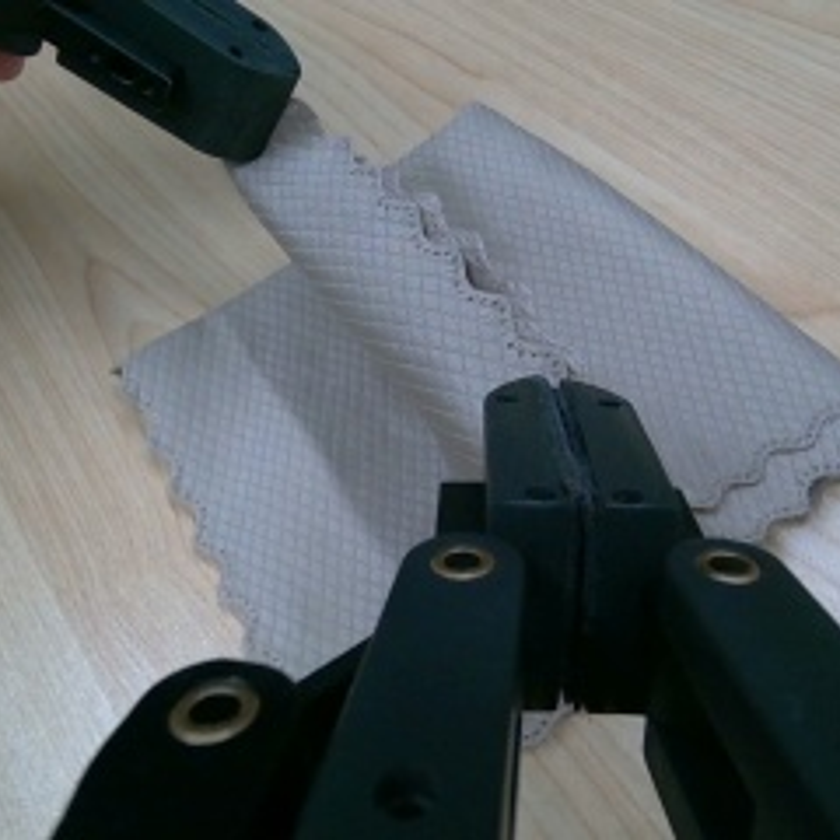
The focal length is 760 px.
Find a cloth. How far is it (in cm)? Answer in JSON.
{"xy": [292, 432], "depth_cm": 17.4}
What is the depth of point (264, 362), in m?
0.185
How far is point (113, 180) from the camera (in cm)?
23.0
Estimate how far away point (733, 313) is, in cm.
16.3
